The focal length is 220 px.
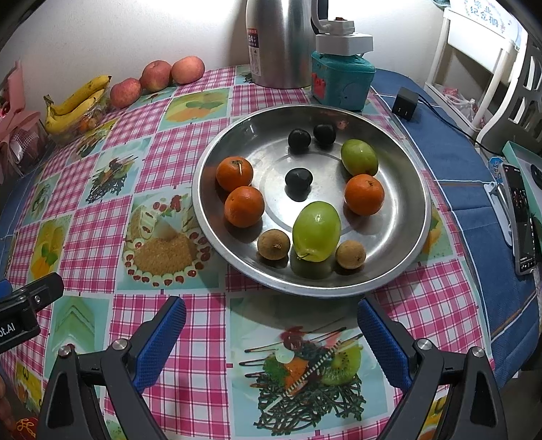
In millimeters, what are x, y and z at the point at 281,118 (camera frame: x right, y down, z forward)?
(13, -128, 255)

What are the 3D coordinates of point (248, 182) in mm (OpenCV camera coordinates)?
(-21, -36, 211)

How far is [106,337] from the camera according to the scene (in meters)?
0.146

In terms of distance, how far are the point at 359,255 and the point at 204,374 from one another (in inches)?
6.05

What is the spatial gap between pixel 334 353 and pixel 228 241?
0.122m

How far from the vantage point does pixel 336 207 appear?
211 millimetres

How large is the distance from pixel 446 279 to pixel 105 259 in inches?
14.26

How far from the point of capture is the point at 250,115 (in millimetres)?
242

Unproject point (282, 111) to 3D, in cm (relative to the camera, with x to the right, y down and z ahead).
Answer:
(1.5, -13.7, 25.2)

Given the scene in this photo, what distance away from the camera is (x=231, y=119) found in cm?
29.6

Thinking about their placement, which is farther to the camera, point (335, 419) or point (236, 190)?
point (236, 190)

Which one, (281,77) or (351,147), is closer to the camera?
(351,147)

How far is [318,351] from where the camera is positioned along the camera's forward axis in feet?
0.450

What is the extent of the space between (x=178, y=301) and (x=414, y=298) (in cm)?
18.6

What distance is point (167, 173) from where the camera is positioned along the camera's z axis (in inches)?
9.75

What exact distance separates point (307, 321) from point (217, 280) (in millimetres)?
83

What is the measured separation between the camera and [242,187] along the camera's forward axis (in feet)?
0.623

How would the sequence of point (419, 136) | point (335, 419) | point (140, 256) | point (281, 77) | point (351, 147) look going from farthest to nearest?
point (281, 77), point (419, 136), point (351, 147), point (140, 256), point (335, 419)

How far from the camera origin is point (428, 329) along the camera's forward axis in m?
0.135

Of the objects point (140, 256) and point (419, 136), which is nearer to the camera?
point (140, 256)

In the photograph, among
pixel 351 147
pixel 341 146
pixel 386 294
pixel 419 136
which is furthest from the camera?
pixel 419 136

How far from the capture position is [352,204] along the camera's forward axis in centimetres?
19.2

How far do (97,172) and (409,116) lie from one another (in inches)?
20.64
